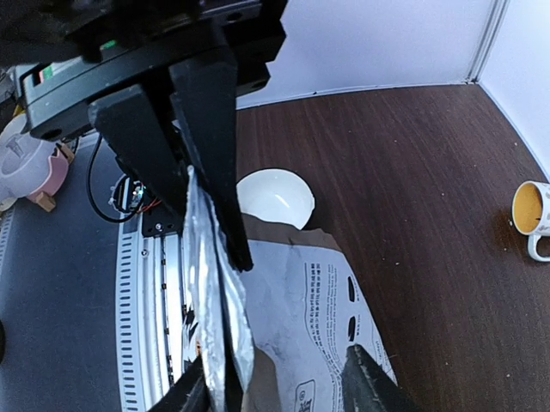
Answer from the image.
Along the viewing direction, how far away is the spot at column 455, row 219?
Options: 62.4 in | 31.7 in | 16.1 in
16.1 in
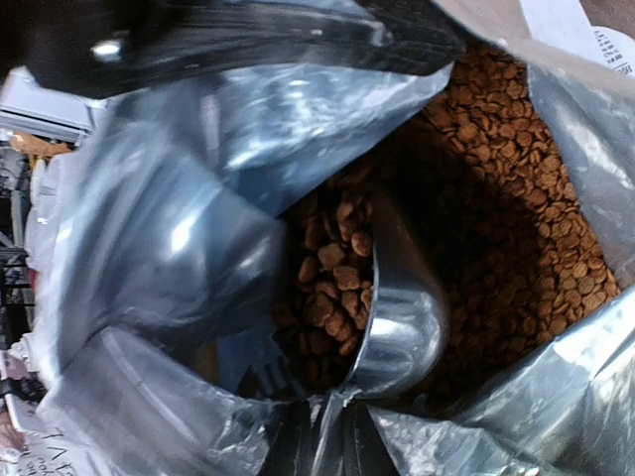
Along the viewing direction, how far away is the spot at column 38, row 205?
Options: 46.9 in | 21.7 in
21.7 in
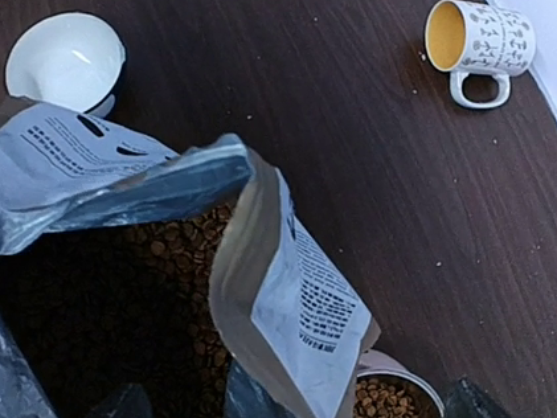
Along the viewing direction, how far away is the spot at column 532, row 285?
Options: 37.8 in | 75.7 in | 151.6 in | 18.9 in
18.9 in
